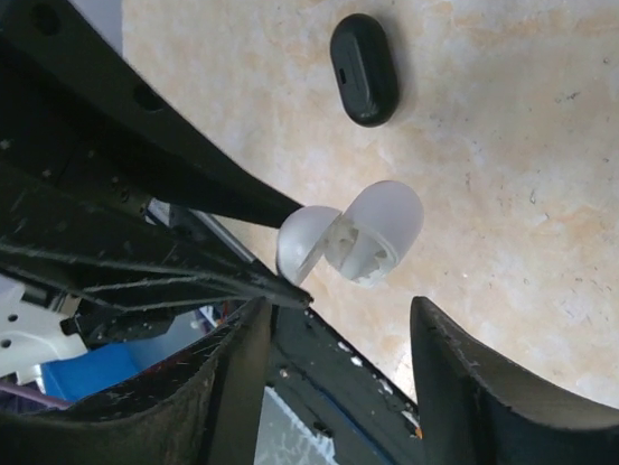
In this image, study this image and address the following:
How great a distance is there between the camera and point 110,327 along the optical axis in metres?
0.413

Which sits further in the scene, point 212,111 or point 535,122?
point 212,111

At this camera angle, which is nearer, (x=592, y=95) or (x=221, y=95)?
(x=592, y=95)

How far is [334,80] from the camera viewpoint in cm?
33.4

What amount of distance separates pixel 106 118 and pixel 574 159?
0.658 ft

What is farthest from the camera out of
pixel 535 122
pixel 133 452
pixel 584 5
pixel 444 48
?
pixel 444 48

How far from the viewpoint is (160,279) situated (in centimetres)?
16.9

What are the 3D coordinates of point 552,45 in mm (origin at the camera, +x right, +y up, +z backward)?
(114, 88, -218)

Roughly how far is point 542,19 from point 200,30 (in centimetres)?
32.4

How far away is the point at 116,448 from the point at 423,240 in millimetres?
271

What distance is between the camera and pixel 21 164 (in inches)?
5.84

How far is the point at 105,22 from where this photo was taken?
24.50 inches

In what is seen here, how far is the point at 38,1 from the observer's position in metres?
0.127

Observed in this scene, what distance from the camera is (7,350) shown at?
38.4 cm

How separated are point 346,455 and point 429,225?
232 millimetres

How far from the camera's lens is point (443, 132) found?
27.6 centimetres

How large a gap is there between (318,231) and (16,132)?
90 mm

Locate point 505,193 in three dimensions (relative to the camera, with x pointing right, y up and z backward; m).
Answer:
(0.106, 0.021, -0.254)

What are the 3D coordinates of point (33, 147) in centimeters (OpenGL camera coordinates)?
(-8.1, 2.5, -15.0)

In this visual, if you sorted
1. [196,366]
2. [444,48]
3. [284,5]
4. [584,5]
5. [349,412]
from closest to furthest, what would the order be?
[196,366]
[584,5]
[444,48]
[284,5]
[349,412]

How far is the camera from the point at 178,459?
0.219 ft

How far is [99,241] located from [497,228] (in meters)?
0.203

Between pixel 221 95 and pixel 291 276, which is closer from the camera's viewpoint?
pixel 291 276
